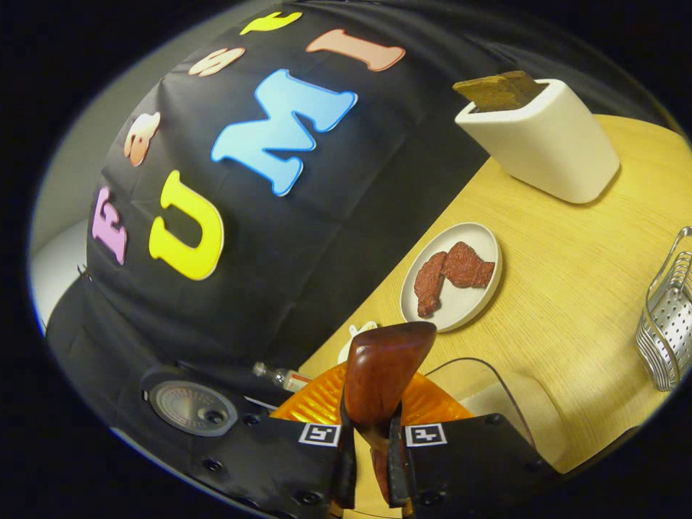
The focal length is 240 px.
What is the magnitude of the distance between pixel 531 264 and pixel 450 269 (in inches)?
5.74

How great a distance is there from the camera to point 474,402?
6.93 inches

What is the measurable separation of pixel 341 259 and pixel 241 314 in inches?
15.56

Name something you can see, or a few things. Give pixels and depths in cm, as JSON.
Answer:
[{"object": "white holder", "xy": [543, 140], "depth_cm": 12.9}, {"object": "small white plate", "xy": [452, 277], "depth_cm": 34.6}, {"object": "wooden spoon", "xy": [382, 371], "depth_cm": 6.9}]

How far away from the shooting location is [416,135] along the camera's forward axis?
48.4 cm

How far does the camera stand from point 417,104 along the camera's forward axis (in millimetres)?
447

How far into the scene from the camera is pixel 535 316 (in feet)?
0.61

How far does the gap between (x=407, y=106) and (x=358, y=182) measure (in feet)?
0.90

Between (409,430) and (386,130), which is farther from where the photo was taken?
(386,130)

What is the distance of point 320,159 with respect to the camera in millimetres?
517

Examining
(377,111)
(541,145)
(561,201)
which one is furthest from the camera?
(377,111)

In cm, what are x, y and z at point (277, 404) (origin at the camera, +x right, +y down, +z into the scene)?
(-30.0, 64.9, 72.6)

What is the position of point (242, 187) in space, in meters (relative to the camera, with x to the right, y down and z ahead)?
(-0.279, -0.216, 0.541)

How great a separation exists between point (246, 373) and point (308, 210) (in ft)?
2.28

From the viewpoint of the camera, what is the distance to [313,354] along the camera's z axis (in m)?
0.73

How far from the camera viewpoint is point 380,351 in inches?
2.69

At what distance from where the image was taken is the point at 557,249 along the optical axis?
0.20 meters

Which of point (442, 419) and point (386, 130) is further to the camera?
point (386, 130)
